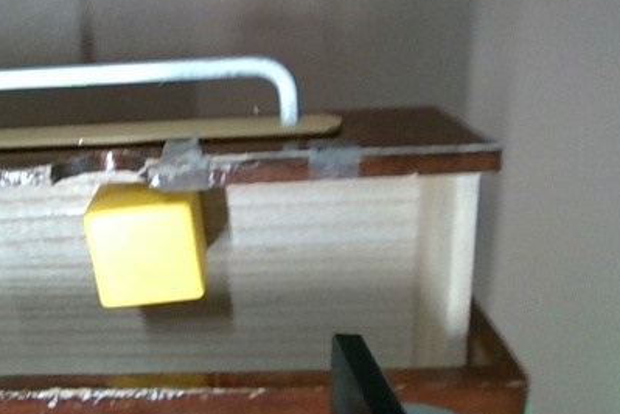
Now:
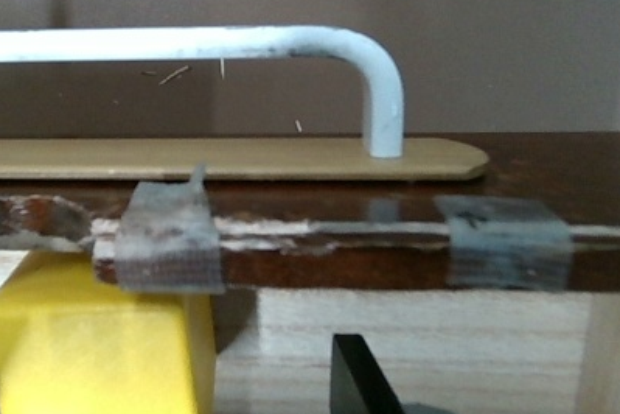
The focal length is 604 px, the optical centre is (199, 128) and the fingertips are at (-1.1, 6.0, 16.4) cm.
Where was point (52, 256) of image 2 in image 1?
[115, 186]
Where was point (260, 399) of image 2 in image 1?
[234, 273]
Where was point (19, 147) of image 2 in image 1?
[93, 128]
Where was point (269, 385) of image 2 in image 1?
[239, 264]
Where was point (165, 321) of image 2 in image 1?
[181, 209]
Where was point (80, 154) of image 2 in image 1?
[132, 130]
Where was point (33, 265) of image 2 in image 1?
[105, 192]
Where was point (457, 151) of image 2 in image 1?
[327, 119]
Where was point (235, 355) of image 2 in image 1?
[218, 247]
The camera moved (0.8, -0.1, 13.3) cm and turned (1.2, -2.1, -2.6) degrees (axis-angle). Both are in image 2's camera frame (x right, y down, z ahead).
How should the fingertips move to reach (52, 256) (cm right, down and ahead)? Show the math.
In image 1: (115, 186)
Lens distortion: small
Corrected for the turn = (115, 186) rotated by (-1.2, 2.1, 2.6) degrees = (134, 195)
Parallax in x = 134 - 52 = 82 px
Pixels from centre = 134 - 199 = -65 px
Depth = (focal length * move right - pixels from centre * move ahead) / parallax = (604 * 0.8 - (-65) * 13.3) / 82 = (483.2 - (-864.5)) / 82 = 1347.7 / 82 = 16.4 cm
Right of the camera = (x - centre x) * depth / focal length = (52 - 199) * 16.4 / 604 = -4.0 cm
Down from the camera = (y - centre y) * depth / focal length = (256 - 128) * 16.4 / 604 = 3.5 cm
From the fingertips = (right, down, depth) - fingertips = (-4.0, 3.5, 16.4) - (-1.1, 6.0, 16.4) = (-2.9, -2.5, 0.0) cm
Between the fingers? no
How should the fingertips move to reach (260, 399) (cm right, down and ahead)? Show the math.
In image 1: (234, 273)
Lens distortion: small
Corrected for the turn = (234, 273) rotated by (-1.2, 2.1, 2.6) degrees = (250, 289)
Parallax in y = 289 - 399 = -110 px
Pixels from centre = 289 - 128 = 161 px
Depth = (focal length * move down - pixels from centre * move ahead) / parallax = (604 * (-0.1) - 161 * 13.3) / (-110) = (-60.4 - 2141.3) / (-110) = -2201.7 / (-110) = 20.0 cm
Right of the camera = (x - centre x) * depth / focal length = (260 - 199) * 20.0 / 604 = 2.0 cm
Down from the camera = (y - centre y) * depth / focal length = (399 - 128) * 20.0 / 604 = 9.0 cm
From the fingertips = (right, down, depth) - fingertips = (2.0, 9.0, 20.0) - (-1.1, 6.0, 16.4) = (3.1, 3.0, 3.6) cm
Between the fingers? no
